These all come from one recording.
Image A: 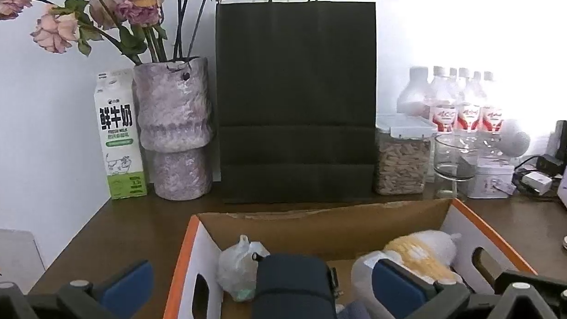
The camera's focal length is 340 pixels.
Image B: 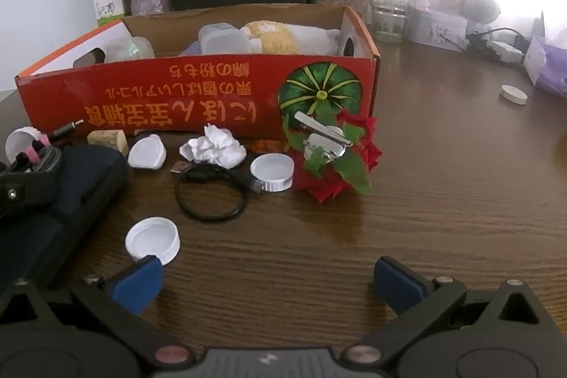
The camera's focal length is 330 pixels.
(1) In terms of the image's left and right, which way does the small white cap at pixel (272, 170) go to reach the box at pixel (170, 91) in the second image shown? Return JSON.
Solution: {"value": "left"}
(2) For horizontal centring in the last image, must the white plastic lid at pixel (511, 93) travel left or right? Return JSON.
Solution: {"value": "left"}
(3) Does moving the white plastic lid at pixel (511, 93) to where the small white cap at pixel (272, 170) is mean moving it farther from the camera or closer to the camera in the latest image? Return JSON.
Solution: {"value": "closer"}
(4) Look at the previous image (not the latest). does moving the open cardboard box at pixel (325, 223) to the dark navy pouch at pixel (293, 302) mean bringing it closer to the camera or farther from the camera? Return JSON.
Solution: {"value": "closer"}
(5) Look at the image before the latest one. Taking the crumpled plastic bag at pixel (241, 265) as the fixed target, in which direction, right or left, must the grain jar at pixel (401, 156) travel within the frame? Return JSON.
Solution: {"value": "left"}
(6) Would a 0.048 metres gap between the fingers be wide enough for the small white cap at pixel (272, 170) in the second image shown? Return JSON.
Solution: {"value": true}
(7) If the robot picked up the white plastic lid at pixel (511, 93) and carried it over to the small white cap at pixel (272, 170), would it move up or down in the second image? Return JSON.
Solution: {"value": "down"}
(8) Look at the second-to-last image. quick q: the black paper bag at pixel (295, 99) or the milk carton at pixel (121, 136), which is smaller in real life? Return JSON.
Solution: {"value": "milk carton"}
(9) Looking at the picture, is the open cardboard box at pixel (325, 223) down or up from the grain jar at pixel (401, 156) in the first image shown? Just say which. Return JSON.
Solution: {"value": "down"}
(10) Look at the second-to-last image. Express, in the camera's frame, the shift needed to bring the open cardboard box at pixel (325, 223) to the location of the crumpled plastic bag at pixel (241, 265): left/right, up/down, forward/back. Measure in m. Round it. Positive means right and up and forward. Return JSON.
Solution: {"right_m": -0.09, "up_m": -0.03, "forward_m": -0.07}
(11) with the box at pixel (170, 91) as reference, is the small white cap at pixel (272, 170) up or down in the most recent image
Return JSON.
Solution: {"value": "down"}
